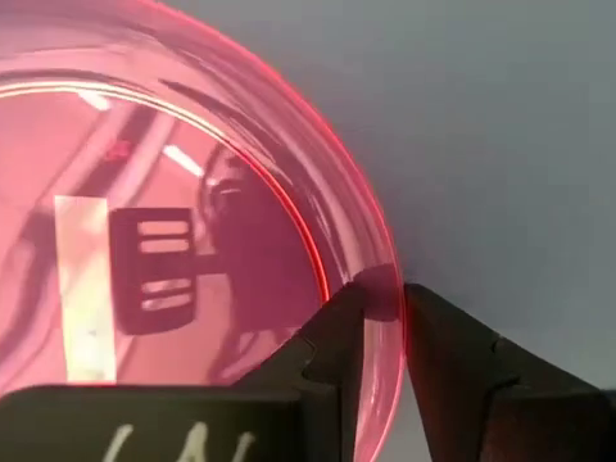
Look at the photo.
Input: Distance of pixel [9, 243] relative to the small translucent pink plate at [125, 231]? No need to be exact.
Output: ~3 cm
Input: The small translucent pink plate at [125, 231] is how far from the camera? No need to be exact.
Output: The camera is 11 cm from the small translucent pink plate at [125, 231].
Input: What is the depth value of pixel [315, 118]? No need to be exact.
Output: Looks like 9 cm.
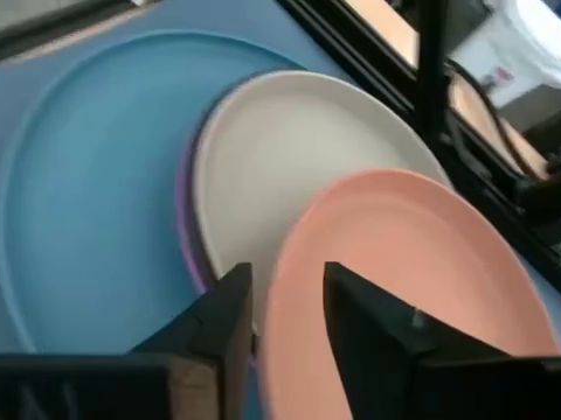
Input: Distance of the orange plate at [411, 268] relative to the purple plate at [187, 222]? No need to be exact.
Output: ~12 cm
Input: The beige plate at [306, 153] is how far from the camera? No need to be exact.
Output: The camera is 22 cm from the beige plate at [306, 153].
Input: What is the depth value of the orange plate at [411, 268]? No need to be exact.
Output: Looks like 21 cm.
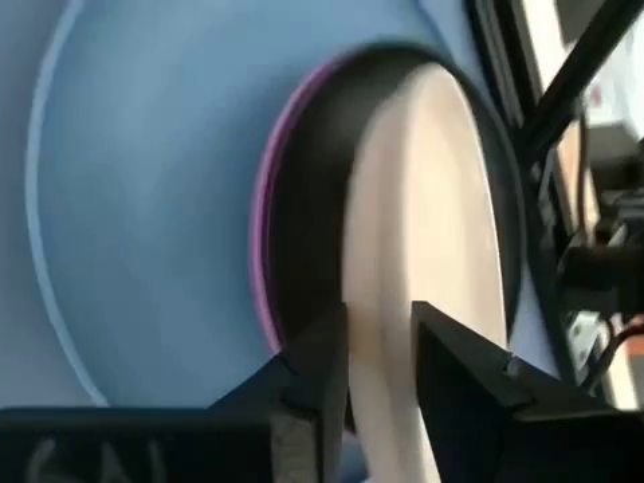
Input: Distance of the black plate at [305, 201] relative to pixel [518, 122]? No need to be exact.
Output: ~23 cm
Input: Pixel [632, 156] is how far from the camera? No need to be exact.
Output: The camera is 242 cm from pixel [632, 156].
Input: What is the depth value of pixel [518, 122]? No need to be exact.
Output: Looks like 32 cm.
